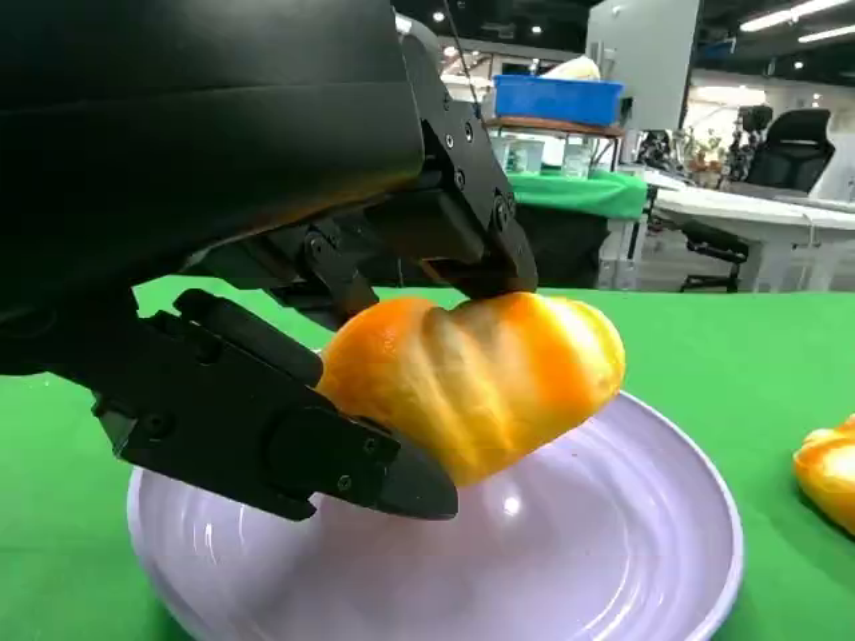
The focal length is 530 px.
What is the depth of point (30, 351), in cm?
6.9
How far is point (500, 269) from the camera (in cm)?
14.2
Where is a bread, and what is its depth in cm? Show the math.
Pixel: (470, 381)
Opposite edges: (467, 302), (477, 482)
Apparent span = sqrt((477 - 467)^2 + (482 - 302)^2) = 180 px
Real span: about 4.8 cm
Distance from the camera = focal length * real span / apparent span = 530 * 4.8 / 180 = 14.1 cm
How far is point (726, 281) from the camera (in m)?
3.351
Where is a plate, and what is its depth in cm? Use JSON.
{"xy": [616, 548], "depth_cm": 17.6}
